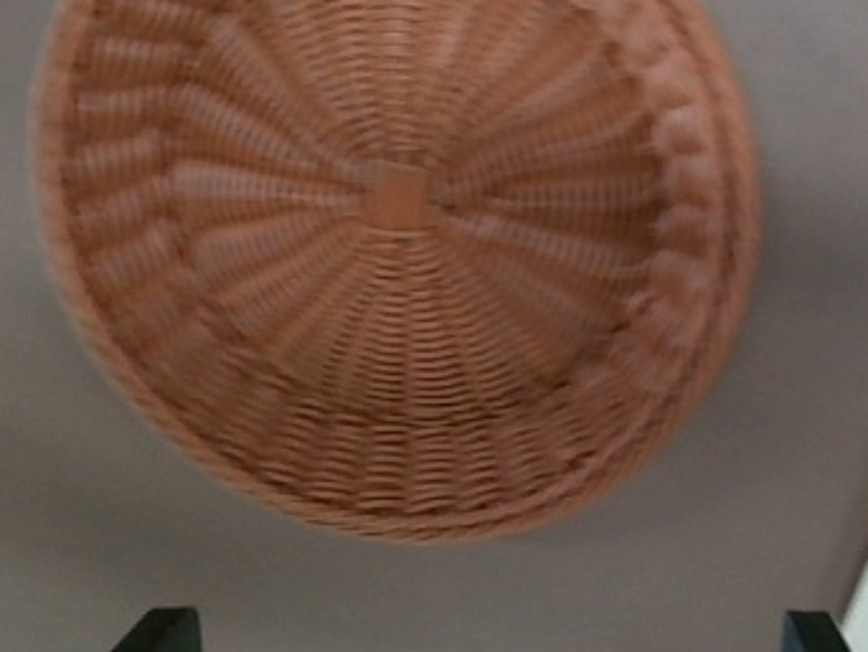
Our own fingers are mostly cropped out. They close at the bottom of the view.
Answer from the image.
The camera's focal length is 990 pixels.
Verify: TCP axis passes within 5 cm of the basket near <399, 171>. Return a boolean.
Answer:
false
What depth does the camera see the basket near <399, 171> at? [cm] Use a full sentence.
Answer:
The basket near <399, 171> has a depth from the camera of 42.6 cm.
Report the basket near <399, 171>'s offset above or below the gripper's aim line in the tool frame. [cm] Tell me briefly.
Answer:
You'd move 6.7 cm up.
